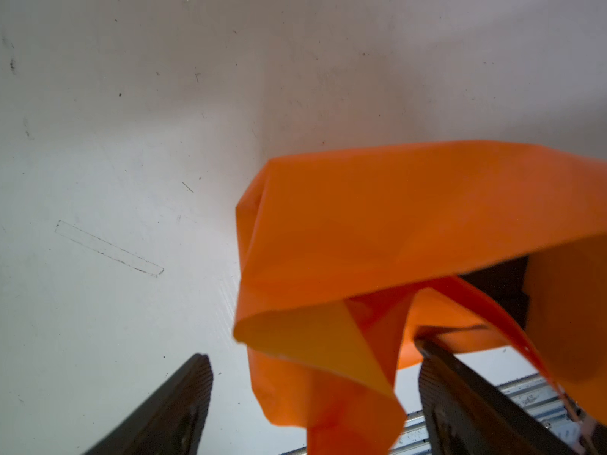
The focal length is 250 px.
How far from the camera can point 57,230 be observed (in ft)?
0.754

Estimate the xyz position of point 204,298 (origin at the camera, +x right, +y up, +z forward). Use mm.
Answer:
(-96, -65, 253)

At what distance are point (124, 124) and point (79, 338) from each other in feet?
0.663

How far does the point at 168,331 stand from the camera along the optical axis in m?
0.262

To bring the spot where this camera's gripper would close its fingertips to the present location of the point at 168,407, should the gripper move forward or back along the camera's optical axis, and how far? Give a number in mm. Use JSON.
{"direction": "back", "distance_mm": 21}

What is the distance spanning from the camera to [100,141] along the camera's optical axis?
0.692 feet

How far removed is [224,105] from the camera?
0.206m

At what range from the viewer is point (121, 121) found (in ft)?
0.681

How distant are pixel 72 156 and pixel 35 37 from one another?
0.077m

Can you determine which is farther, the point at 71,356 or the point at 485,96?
the point at 71,356

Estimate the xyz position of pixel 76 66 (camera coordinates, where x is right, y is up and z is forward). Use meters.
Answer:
(-0.168, 0.112, 0.197)

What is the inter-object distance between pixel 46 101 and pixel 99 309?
6.73 inches

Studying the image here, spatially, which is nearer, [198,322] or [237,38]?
[237,38]

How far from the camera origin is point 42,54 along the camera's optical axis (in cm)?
19.4

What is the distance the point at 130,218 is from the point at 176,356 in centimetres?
14.2

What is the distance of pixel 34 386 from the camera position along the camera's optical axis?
0.274 m

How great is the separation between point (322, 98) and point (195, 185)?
12.7 cm

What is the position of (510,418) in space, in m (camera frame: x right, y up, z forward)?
(0.050, -0.043, 0.058)

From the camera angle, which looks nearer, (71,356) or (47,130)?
(47,130)

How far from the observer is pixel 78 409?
28.5 cm

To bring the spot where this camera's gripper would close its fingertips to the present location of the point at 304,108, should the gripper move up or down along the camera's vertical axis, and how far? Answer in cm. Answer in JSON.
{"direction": "up", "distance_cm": 14.2}

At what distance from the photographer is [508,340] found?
9.6 cm

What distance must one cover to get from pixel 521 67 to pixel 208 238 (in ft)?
1.003

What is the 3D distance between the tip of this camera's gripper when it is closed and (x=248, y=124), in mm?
181

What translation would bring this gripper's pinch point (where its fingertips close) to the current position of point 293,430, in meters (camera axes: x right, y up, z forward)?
(-0.016, -0.179, 0.213)
